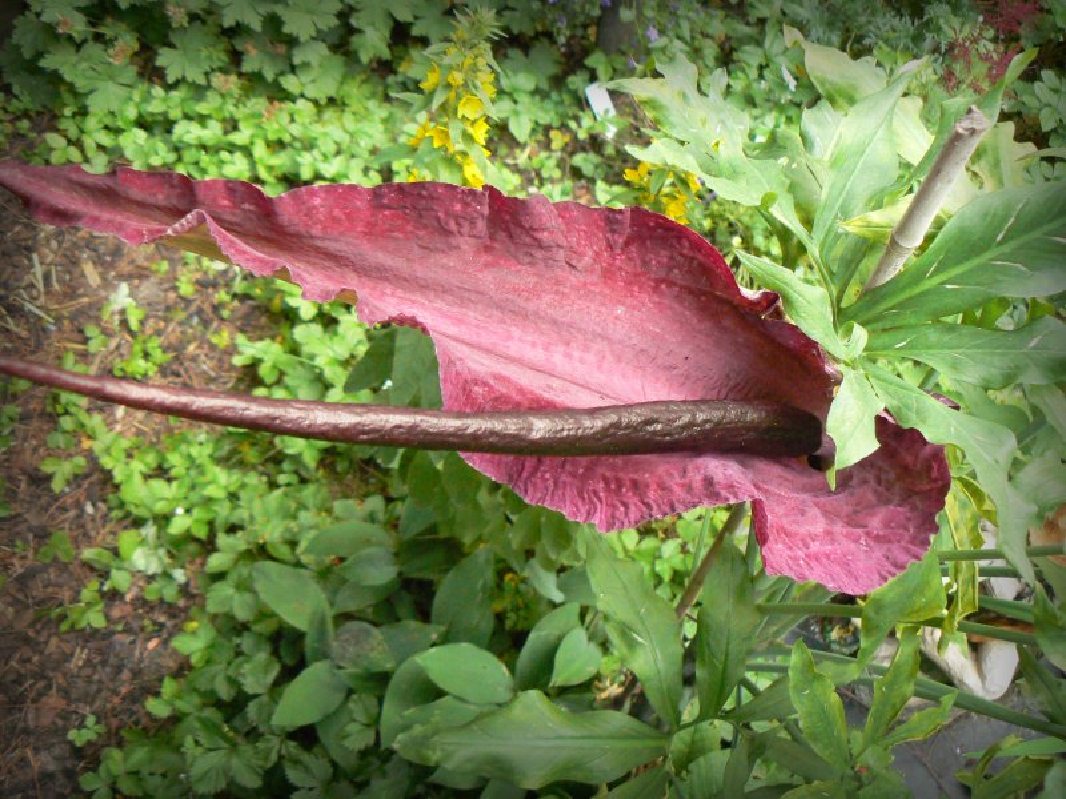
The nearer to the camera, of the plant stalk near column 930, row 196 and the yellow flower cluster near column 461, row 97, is the plant stalk.
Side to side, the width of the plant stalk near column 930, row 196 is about 0.5 inches.
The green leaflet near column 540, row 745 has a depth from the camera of 24.6 inches.
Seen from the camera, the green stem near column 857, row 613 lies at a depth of 22.5 inches.
